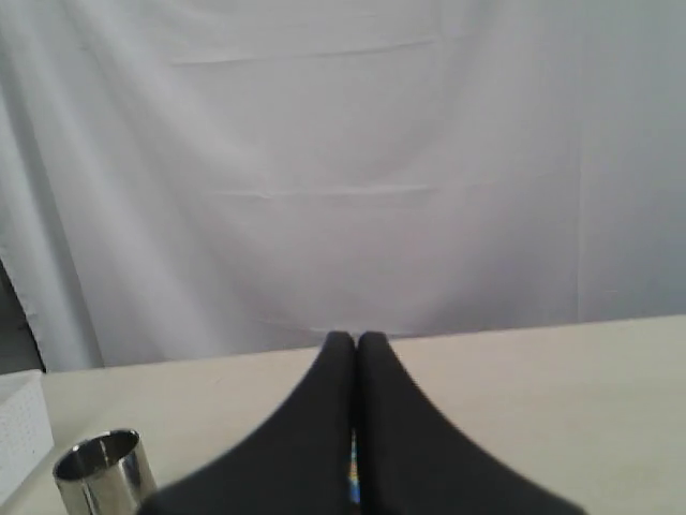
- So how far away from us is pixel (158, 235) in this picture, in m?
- Estimated at 1.069 m.
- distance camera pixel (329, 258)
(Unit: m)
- About 1.031 m from the camera.
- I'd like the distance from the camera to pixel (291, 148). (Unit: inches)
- The depth is 39.2 in.
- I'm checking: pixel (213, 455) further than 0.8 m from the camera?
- No.
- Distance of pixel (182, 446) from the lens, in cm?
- Close to 57.3 cm.
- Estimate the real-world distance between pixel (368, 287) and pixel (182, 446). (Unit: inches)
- About 20.6 in, straight-line.
